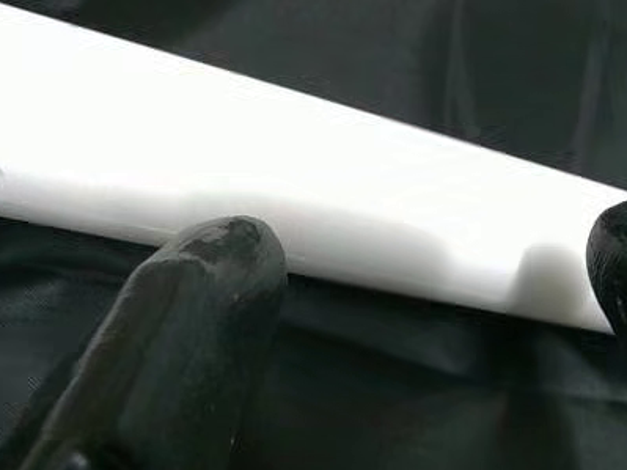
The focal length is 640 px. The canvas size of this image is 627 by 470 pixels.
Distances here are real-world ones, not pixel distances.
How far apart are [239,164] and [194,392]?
5.2cm

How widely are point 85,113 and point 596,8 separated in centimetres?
17.0

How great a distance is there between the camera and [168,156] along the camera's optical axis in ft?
0.357

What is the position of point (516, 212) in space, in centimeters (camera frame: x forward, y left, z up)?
(11.7, -3.9, 0.4)

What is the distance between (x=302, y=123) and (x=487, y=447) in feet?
0.247

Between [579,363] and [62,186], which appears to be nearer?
[62,186]

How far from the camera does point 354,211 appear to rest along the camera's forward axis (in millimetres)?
113

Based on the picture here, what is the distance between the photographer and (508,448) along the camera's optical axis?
0.426ft

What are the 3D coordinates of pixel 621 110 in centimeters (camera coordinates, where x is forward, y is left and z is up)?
(18.4, -9.5, 3.8)

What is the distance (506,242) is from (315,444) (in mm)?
52

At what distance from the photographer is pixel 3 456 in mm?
61

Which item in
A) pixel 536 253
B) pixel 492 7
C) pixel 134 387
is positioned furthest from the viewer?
pixel 492 7

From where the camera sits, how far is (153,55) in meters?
0.114

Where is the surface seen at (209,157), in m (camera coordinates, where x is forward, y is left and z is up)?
(0.110, 0.017, 0.013)

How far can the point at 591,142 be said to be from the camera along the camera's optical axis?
6.97 inches

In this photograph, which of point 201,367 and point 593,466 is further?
point 593,466

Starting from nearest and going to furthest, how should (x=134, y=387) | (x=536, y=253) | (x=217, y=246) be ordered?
1. (x=134, y=387)
2. (x=217, y=246)
3. (x=536, y=253)

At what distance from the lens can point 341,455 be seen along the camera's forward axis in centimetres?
12.2

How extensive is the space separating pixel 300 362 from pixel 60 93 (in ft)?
0.214

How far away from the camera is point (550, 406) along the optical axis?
0.137m

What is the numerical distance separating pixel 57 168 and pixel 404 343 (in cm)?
7.5

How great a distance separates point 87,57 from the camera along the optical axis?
4.35 inches

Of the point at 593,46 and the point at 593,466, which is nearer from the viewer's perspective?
the point at 593,466
